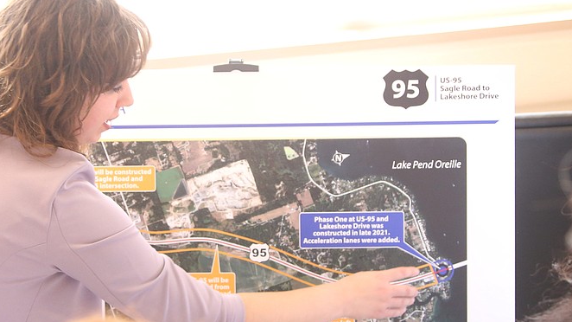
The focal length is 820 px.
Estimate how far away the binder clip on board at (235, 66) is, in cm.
206.4
